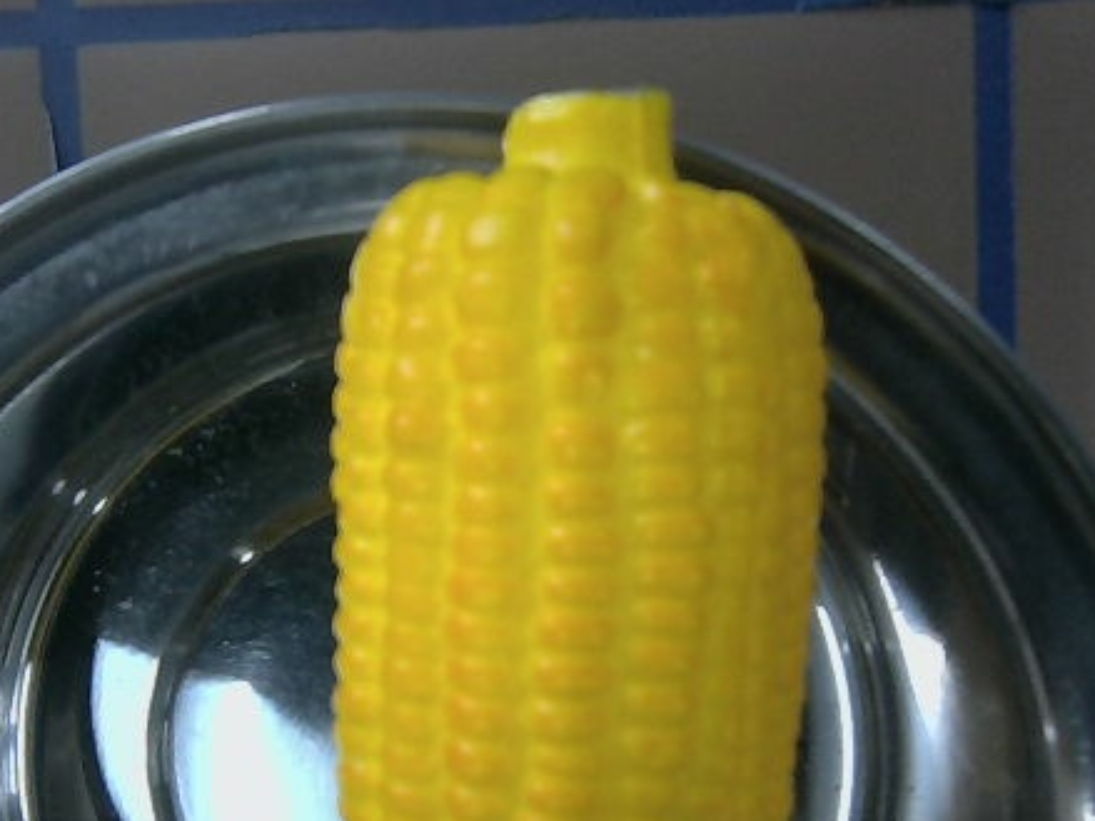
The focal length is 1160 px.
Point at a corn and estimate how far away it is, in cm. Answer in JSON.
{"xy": [582, 363], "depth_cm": 11.1}
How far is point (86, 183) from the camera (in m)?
0.171
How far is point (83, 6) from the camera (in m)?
0.294
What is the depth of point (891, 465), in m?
0.188
